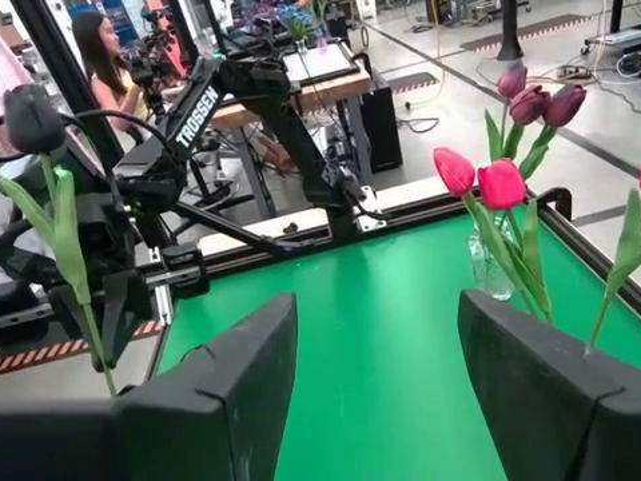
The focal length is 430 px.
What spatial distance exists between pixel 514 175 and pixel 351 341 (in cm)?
39.9

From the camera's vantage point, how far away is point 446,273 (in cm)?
76.9

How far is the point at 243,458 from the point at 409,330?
635mm

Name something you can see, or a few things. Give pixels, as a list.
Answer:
- person (107,60)

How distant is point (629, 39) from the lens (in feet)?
11.764

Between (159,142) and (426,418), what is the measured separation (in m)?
0.473

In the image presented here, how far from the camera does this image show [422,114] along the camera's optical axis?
11.926ft

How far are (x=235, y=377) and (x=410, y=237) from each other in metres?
0.842

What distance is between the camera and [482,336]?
0.092m

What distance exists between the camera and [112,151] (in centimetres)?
77.6

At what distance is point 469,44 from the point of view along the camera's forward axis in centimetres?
498.8

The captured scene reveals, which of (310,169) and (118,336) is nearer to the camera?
(118,336)

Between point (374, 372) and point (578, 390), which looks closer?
point (578, 390)

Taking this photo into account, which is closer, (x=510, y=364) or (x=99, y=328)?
(x=510, y=364)

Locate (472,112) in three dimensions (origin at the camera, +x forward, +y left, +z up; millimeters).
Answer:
(3419, -1207, 1015)

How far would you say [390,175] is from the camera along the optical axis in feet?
9.461

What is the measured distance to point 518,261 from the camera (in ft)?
1.321

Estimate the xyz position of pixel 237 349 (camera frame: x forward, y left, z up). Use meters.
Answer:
(0.074, 0.014, -0.018)
